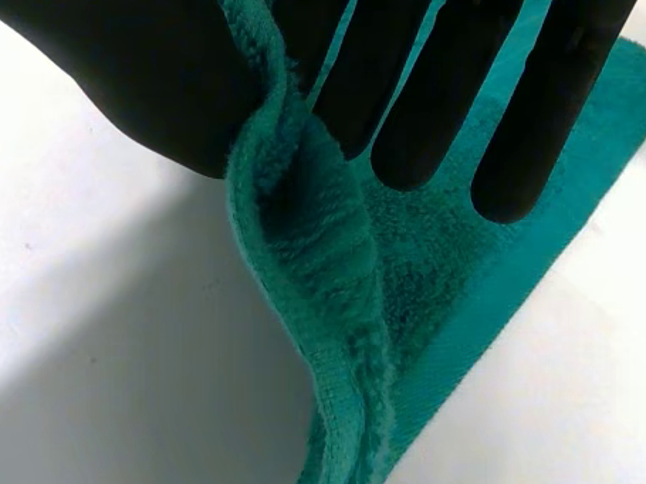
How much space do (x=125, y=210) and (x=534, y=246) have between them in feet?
0.47

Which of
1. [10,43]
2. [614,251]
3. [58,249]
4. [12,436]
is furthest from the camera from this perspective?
[614,251]

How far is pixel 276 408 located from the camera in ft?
0.47

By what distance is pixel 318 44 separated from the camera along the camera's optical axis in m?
0.13

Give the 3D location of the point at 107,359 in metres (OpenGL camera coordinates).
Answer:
(-0.051, -0.028, -0.134)

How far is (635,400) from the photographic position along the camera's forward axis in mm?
189

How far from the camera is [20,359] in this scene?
0.13 metres

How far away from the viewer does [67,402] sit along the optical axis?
12.7 centimetres

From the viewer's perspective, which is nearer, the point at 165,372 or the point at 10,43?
the point at 165,372

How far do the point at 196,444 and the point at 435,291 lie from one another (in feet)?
0.27

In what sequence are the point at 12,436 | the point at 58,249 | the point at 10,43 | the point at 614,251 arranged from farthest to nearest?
the point at 614,251 → the point at 10,43 → the point at 58,249 → the point at 12,436

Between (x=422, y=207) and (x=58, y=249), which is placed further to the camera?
(x=422, y=207)

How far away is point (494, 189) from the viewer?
0.12 meters

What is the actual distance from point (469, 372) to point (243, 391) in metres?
0.07

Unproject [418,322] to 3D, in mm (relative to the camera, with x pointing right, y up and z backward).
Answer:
(28, -24, -168)

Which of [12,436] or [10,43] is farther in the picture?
[10,43]

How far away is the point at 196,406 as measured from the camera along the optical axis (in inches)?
5.36

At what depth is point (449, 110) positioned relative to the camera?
12.2 centimetres

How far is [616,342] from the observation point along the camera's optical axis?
0.658 ft

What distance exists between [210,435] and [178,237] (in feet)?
0.18

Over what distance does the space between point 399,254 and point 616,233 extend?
119 millimetres

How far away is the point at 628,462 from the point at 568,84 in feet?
0.41

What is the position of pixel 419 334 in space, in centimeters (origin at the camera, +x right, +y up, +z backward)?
(2.8, -2.7, -16.7)
